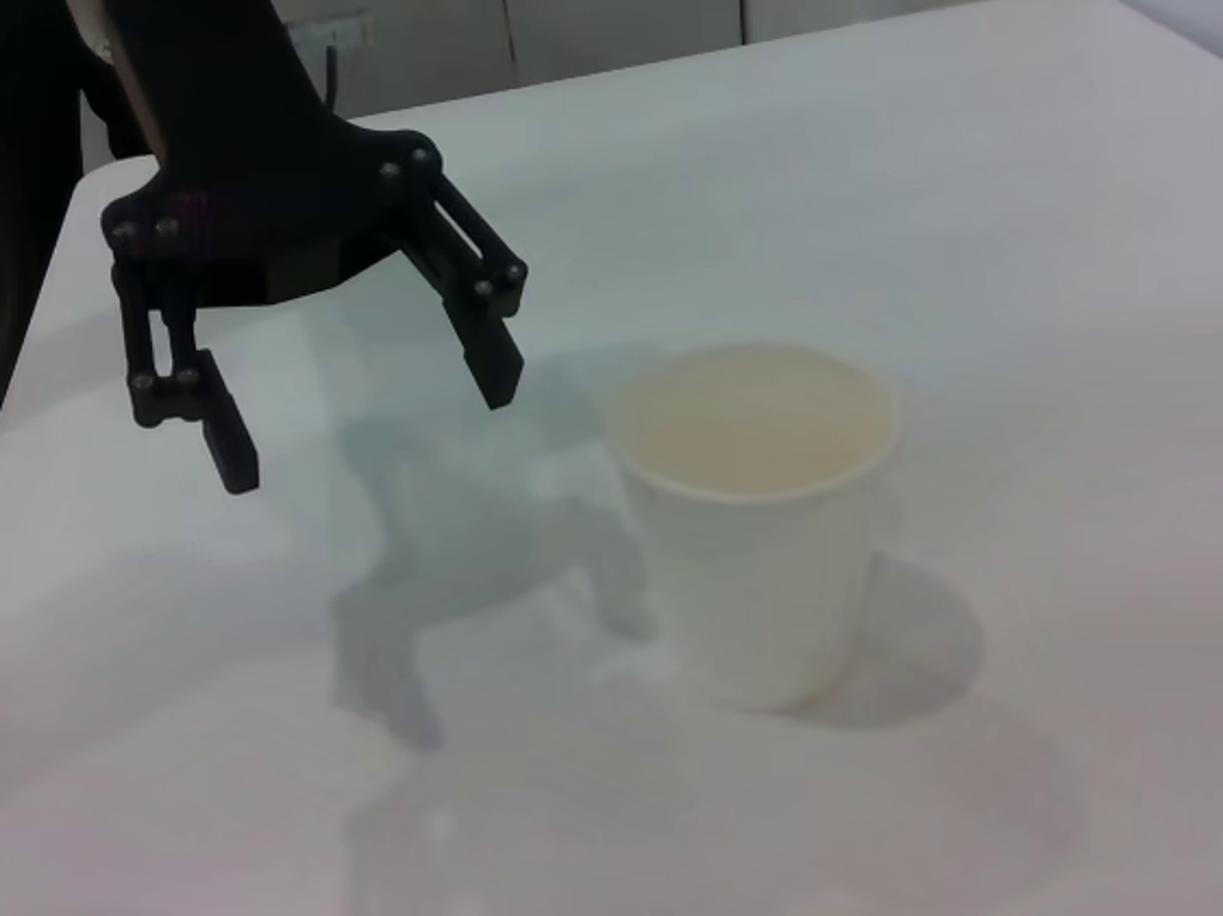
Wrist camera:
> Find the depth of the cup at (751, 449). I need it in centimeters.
Approx. 37.9 centimeters.
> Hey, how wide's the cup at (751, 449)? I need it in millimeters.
Approx. 62 millimeters.
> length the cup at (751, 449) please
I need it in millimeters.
Approx. 103 millimeters.
